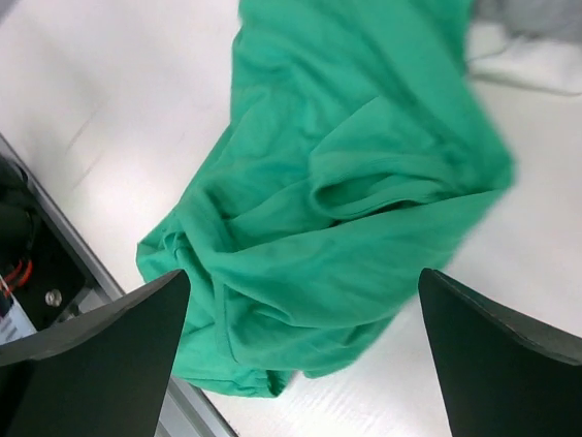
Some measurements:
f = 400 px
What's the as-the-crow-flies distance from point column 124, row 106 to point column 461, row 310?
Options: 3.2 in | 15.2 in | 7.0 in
15.2 in
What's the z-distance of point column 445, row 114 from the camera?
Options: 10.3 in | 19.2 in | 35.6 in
10.3 in
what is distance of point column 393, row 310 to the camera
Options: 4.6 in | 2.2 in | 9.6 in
9.6 in
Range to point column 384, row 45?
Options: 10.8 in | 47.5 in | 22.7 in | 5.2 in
10.8 in
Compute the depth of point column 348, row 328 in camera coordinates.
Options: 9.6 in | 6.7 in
9.6 in
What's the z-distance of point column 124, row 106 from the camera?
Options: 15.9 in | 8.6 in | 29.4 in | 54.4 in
15.9 in
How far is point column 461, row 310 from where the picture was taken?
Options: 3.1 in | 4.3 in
4.3 in
